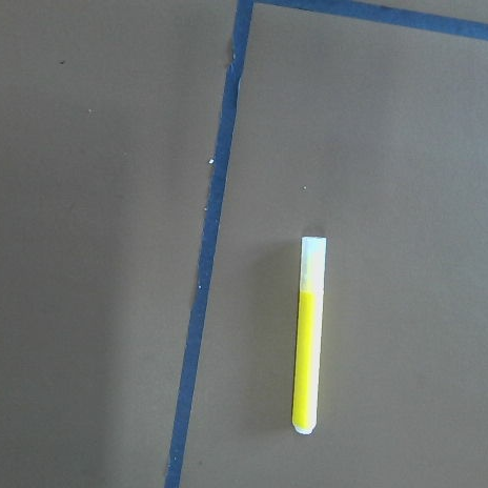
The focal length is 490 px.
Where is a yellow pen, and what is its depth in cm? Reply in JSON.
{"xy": [312, 267], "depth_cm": 31.5}
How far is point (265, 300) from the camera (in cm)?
32.4
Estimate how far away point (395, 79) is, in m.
0.311
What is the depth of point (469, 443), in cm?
33.7
